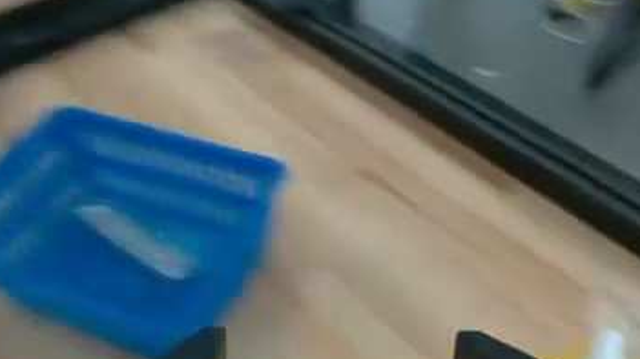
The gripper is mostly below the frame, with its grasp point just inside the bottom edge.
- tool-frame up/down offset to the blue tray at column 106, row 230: Down: 2.1 in
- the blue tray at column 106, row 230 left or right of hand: Left
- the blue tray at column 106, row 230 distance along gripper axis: 8.9 in
